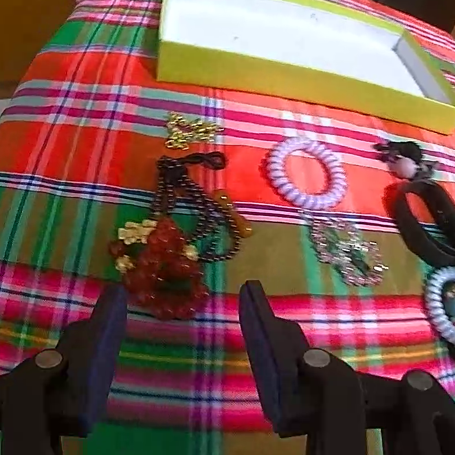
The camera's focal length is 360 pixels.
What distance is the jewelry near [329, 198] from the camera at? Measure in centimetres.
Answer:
19.7
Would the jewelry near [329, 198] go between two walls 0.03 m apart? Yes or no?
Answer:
No.
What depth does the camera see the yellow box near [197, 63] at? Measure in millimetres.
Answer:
233
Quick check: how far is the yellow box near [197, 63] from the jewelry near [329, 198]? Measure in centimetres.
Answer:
12.6
